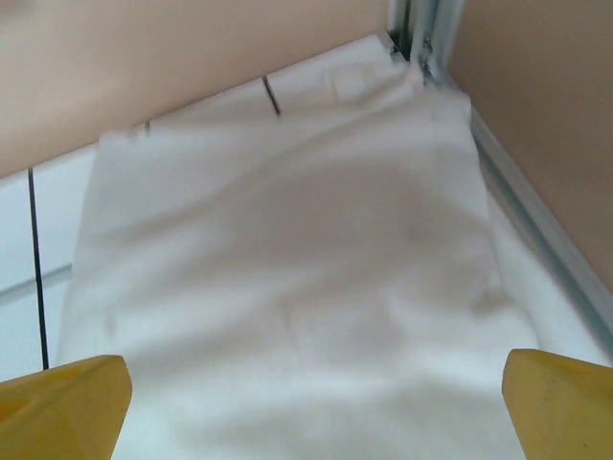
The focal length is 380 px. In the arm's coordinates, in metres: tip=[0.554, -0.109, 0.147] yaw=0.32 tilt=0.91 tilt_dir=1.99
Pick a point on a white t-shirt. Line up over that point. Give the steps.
White t-shirt: at (288, 269)
Going straight down, the gripper lands at: (341, 392)
Offset right in the image ≈ -0.026 m
Offset up in the image ≈ 0.064 m
Image right, in the arm's axes = (cos(yaw), sin(yaw)) = (cos(0.32), sin(0.32)) = (0.949, 0.315)
Image up, in the arm's axes = (-sin(yaw), cos(yaw)) = (-0.315, 0.949)
Move = offset right × image right + offset up × image up = -0.026 × (0.949, 0.315) + 0.064 × (-0.315, 0.949) = (-0.045, 0.053) m
New position = tip + move = (0.554, -0.109) + (-0.045, 0.053) = (0.509, -0.056) m
Distance to move = √((-0.045)² + 0.053²) = 0.070 m
Lined up to begin with (within 0.02 m)? 0.070 ≥ 0.02, so no
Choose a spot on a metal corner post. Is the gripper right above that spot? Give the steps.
Metal corner post: at (421, 29)
Going straight down, the gripper lands at: (341, 392)
Offset right in the image ≈ 0.077 m
Offset up in the image ≈ 0.268 m
Image right, in the arm's axes = (cos(yaw), sin(yaw)) = (cos(0.32), sin(0.32)) = (0.949, 0.315)
Image up, in the arm's axes = (-sin(yaw), cos(yaw)) = (-0.315, 0.949)
Move = offset right × image right + offset up × image up = 0.077 × (0.949, 0.315) + 0.268 × (-0.315, 0.949) = (-0.011, 0.279) m
New position = tip + move = (0.554, -0.109) + (-0.011, 0.279) = (0.543, 0.170) m
Distance to move = √((-0.011)² + 0.279²) = 0.279 m
Lined up (within 0.02 m)? 0.279 ≥ 0.02, so no
